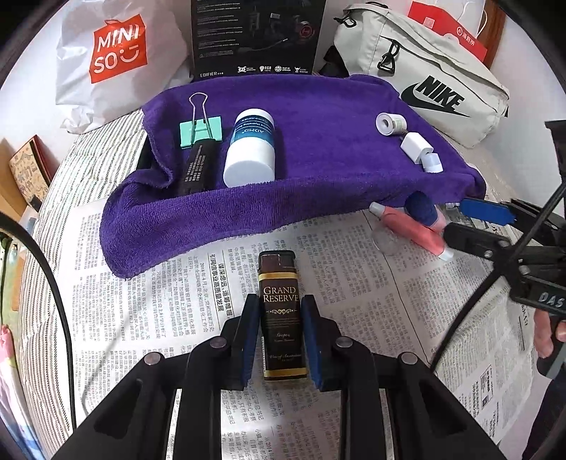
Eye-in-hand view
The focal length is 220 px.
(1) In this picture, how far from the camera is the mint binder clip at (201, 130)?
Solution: 17.7 cm
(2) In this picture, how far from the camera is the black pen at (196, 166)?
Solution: 15.3 cm
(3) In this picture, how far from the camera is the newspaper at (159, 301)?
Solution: 12.0 cm
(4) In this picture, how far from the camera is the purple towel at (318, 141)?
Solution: 19.8 cm
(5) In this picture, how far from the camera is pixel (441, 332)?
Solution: 12.0 cm
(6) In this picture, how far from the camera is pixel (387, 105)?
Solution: 24.9 cm
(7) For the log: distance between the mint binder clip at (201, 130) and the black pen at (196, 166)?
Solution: 5.4 cm
